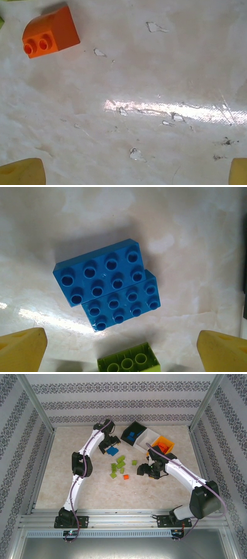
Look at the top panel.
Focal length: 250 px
Question: Is the orange brick at pixel (51, 31) left or right of the robot hand?
Answer: left

Question: in gripper-cam coordinates, is the orange brick at pixel (51, 31) an up move or a down move?
Answer: up

Question: How far forward of the tool tip is the orange brick at pixel (51, 31), along the tool axis, in metres? No need to be exact.
Answer: 0.11 metres

